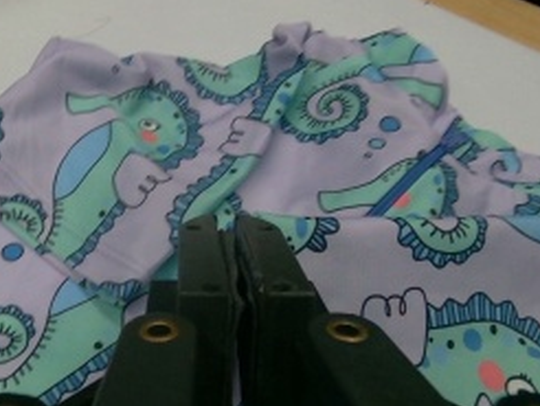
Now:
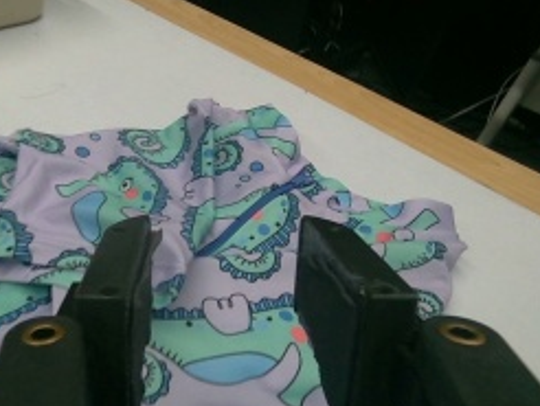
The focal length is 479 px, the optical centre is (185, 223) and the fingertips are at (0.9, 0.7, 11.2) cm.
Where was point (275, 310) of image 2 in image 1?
[460, 326]
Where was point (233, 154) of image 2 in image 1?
[354, 106]
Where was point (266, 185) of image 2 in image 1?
[411, 154]
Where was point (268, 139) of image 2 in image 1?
[403, 81]
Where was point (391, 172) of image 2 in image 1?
out of view
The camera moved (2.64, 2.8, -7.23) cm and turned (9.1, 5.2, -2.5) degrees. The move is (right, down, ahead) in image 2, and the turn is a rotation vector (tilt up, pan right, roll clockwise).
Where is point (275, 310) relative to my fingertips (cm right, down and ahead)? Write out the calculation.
Same point in image 1: (460, 326)
Lens distortion: small
With the camera's turn undone = (460, 326) rotated by (-9.1, -5.2, 2.5) degrees = (410, 413)
Shift in x = 410 - 275 = 135 px
Pixels from centre = 410 - 185 = 225 px
Depth = (focal length * move right - pixels from centre * move ahead) / shift = (479 * 2.64 - 225 * (-7.23)) / 135 = (1264.56 - (-1626.75)) / 135 = 2891.31 / 135 = 21.4 cm
Right of the camera = (x - centre x) * depth / focal length = (275 - 185) * 21.4 / 479 = 4.0 cm
Down from the camera = (y - centre y) * depth / focal length = (310 - 223) * 21.4 / 479 = 3.9 cm
From the fingertips = (right, down, depth) - fingertips = (4.0, 3.9, 21.4) - (0.9, 0.7, 11.2) = (3.1, 3.2, 10.2) cm
Between the fingers? no
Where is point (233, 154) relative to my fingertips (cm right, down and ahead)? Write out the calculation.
Same point in image 1: (354, 106)
Lens distortion: small
With the camera's turn undone = (354, 106) rotated by (-9.1, -5.2, 2.5) degrees = (306, 192)
Shift in x = 306 - 233 = 73 px
Pixels from centre = 306 - 185 = 121 px
Depth = (focal length * move right - pixels from centre * move ahead) / shift = (479 * 2.64 - 121 * (-7.23)) / 73 = (1264.56 - (-874.83)) / 73 = 2139.39 / 73 = 29.3 cm
Right of the camera = (x - centre x) * depth / focal length = (233 - 185) * 29.3 / 479 = 2.9 cm
Down from the camera = (y - centre y) * depth / focal length = (154 - 223) * 29.3 / 479 = -4.2 cm
From the fingertips = (right, down, depth) - fingertips = (2.9, -4.2, 29.3) - (0.9, 0.7, 11.2) = (2.0, -4.9, 18.1) cm
Between the fingers? no
